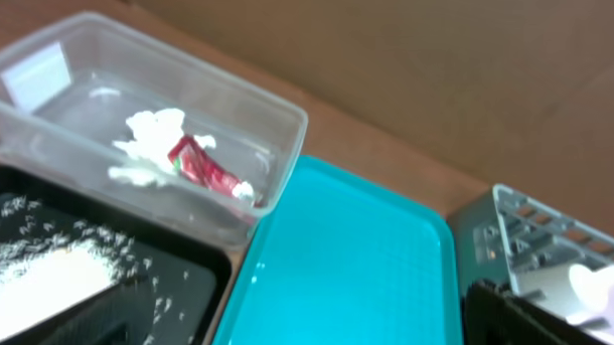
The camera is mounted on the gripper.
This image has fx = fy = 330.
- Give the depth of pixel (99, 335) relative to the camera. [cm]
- ~7.2 cm.
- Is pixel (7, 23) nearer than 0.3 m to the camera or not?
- No.
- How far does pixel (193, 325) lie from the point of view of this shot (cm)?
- ~33.6 cm.
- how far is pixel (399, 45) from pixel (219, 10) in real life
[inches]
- ~12.9 in.
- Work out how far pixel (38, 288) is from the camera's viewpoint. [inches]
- ~12.1 in.
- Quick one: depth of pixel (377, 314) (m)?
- ~0.415 m.
